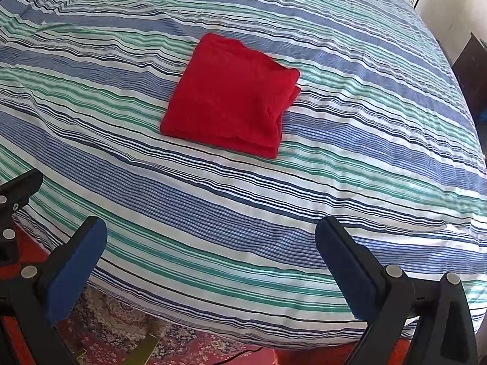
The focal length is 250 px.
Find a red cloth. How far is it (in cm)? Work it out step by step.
Location: (231, 98)
Endpoints: (180, 80), (281, 116)
Apparent size = √((281 - 180)² + (116 - 80)²) = 107 px
Physical size ≈ 17.5 cm
Distance = focal length × physical size / apparent size = 250 × 17.5 / 107 = 40.9 cm
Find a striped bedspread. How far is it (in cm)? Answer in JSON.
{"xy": [70, 58], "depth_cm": 46.0}
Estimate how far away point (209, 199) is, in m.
0.29
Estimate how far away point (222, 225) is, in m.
0.28
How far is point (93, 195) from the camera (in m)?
0.29
